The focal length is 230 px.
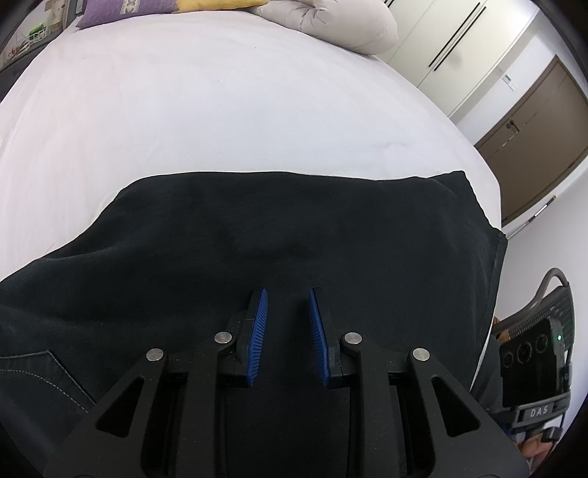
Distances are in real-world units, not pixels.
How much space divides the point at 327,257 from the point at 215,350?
0.303ft

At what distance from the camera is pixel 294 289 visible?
129 mm

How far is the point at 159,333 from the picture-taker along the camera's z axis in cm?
9.6

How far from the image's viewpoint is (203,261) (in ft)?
0.383

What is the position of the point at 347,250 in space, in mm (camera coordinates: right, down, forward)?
(38, 8, 151)

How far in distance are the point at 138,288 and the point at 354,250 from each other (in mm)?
137

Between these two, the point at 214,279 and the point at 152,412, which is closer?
the point at 152,412

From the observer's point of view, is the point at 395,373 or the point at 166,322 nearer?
the point at 395,373

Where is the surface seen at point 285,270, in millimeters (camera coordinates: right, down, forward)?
(-2, 18, 131)

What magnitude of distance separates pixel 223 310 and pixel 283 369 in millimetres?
45

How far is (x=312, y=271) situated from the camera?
13.7 centimetres

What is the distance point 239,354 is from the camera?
74 millimetres

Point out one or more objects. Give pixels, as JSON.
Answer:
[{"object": "brown door", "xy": [532, 143]}]

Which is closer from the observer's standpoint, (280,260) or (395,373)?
(395,373)

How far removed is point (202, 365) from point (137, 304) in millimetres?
63

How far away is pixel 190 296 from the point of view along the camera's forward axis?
10.8cm

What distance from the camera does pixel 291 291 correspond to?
0.420 ft

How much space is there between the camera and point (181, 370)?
65mm
